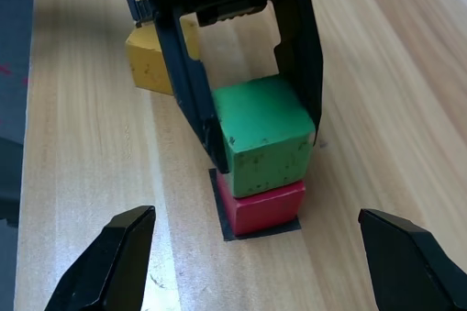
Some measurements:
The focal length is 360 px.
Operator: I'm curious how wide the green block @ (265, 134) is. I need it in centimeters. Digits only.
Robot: 4.3
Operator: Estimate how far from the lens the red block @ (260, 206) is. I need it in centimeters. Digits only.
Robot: 20.3
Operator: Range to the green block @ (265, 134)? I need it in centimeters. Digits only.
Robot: 16.8
